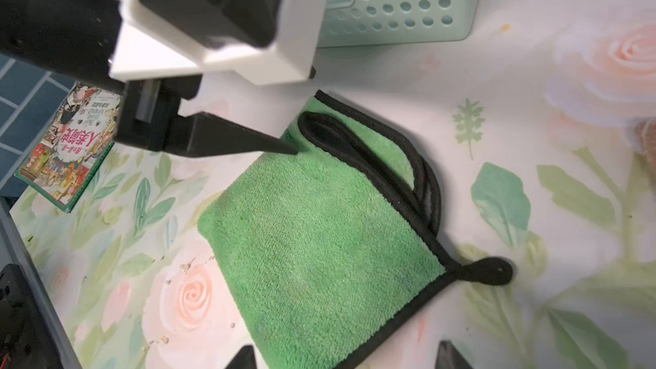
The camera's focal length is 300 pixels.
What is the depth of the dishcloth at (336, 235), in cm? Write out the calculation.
Real size ≈ 15.9 cm
Edge pixels: (236, 301), (433, 174)
Apparent size = √((433 - 236)² + (301 - 174)²) = 234 px
Distance = focal length · real size / apparent size = 300 · 15.9 / 234 = 20.4 cm
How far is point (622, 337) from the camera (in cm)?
14.5
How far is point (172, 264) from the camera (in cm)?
28.1
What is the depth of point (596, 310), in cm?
15.2
